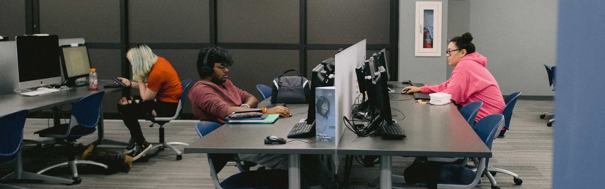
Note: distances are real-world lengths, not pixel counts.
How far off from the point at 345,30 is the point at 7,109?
161 inches

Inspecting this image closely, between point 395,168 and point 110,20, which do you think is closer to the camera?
point 395,168

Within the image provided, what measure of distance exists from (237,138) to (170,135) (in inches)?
137

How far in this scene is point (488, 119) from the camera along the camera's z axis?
10.2ft

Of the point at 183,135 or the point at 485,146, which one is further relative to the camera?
the point at 183,135

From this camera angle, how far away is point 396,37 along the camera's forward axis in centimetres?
666

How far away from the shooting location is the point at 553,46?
29.7 ft

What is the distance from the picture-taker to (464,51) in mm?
4422

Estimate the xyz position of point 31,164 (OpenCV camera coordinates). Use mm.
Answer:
(-2440, 632, 4696)

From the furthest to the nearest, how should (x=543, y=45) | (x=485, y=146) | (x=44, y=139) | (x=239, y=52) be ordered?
(x=543, y=45) > (x=239, y=52) > (x=44, y=139) > (x=485, y=146)

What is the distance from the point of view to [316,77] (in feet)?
9.00

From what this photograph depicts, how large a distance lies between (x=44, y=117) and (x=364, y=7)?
4.51 meters

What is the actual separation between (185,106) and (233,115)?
3.88 m

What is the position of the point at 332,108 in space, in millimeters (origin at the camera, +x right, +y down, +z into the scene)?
(144, 68, 2529)

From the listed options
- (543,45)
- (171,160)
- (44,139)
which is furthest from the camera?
(543,45)

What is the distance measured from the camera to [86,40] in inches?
271

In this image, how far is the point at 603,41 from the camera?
1.76 feet

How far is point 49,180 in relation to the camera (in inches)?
157

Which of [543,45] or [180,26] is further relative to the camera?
[543,45]

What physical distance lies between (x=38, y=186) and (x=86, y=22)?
3.37 metres

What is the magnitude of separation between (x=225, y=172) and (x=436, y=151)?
242 cm

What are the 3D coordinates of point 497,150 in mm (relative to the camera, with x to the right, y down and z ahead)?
(1939, 554, 5184)

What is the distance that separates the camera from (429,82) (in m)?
6.49
